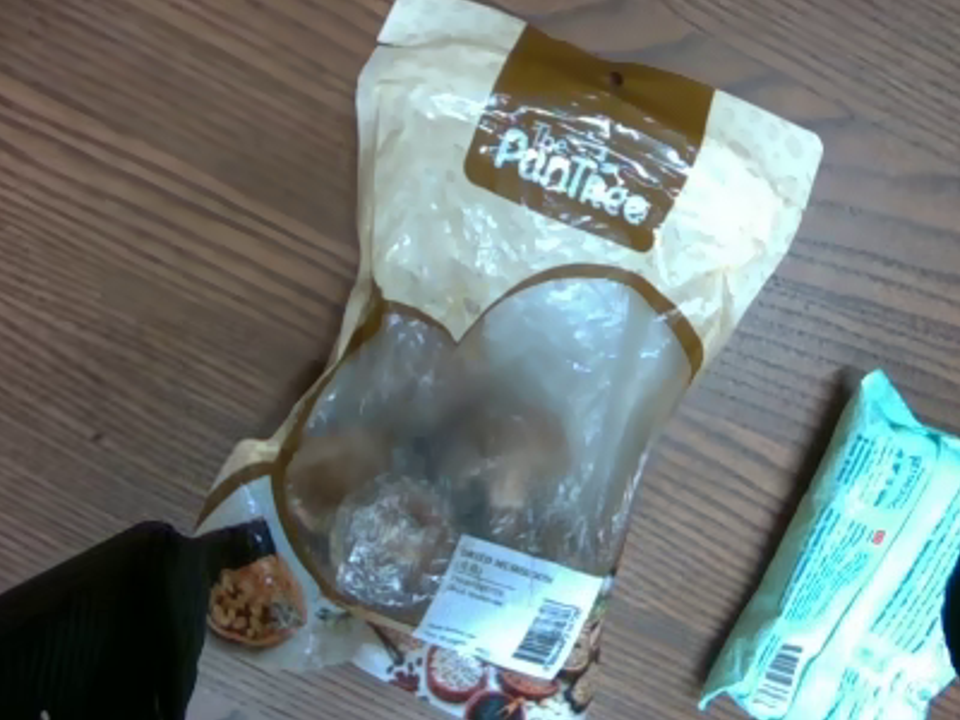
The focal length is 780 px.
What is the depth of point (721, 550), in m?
0.278
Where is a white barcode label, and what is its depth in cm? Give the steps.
Location: (517, 618)
Opposite edges: (441, 585), (581, 630)
Size in the image = √((581 − 441)² + (630 − 585)²) = 147 px
Real size ≈ 4.7 cm
Distance from the camera = focal length × real size ÷ size in the image = 780 × 4.7 ÷ 147 = 24.9 cm
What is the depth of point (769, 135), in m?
0.269
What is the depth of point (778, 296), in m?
0.279
